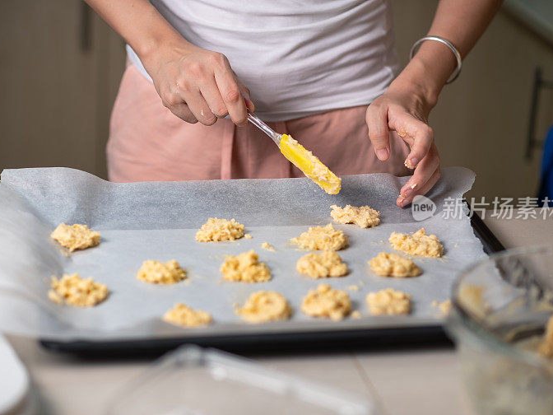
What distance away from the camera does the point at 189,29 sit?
4.28 ft

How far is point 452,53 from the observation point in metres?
1.35

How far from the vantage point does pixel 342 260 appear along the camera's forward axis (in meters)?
1.04

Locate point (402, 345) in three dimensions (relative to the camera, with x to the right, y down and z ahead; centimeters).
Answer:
(14, 16, 80)

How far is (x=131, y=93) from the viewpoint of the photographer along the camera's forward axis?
4.53ft

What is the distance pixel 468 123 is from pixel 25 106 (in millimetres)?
1757

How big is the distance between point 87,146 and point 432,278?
1.99 metres

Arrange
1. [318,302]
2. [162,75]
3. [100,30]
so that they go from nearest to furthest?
[318,302], [162,75], [100,30]

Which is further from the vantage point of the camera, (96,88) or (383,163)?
(96,88)

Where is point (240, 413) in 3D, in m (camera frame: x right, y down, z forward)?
(-0.03, 0.18, 0.60)

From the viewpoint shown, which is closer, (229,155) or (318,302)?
(318,302)

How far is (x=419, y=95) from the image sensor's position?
129 cm

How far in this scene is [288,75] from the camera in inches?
51.0

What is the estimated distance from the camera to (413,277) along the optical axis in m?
0.98

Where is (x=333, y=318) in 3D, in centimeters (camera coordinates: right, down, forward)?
(7, 13, 83)

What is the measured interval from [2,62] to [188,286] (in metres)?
1.85

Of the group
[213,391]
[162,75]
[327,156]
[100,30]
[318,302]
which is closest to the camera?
[213,391]

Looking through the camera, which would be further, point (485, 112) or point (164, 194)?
point (485, 112)

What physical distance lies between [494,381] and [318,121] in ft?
2.63

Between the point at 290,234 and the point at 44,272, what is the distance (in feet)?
1.29

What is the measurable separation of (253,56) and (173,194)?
0.31m

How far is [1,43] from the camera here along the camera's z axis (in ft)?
7.94

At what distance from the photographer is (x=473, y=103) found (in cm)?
288
